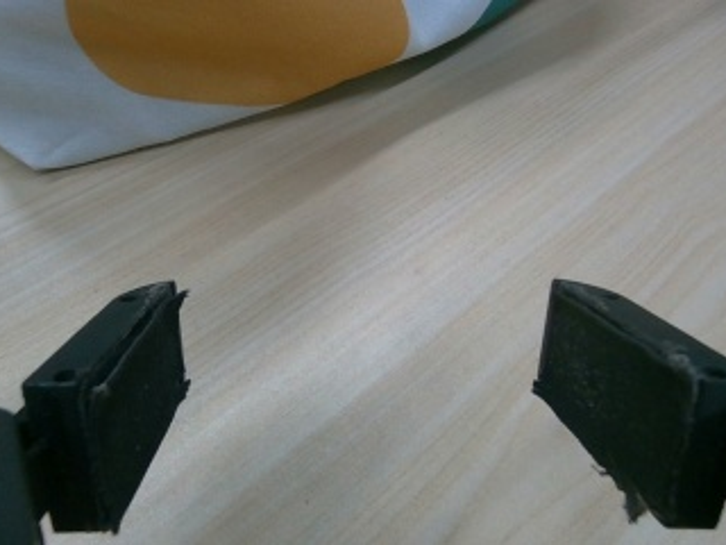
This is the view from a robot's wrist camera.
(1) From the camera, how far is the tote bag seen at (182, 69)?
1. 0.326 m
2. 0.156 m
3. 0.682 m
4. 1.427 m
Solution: 2
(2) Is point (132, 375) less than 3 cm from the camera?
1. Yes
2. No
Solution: 2
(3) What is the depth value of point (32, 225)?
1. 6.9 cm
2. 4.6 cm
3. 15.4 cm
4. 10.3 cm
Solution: 3
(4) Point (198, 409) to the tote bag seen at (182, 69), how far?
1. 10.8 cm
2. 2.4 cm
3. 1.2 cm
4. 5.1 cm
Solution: 1
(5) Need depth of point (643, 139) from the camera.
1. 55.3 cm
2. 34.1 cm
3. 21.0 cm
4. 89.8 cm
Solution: 3
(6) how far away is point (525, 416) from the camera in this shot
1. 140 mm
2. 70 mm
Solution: 1
